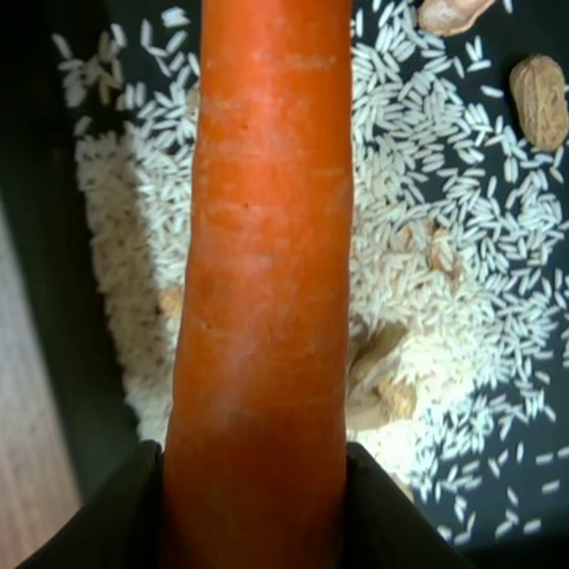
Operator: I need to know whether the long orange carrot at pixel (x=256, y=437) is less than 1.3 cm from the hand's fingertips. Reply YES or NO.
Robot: NO
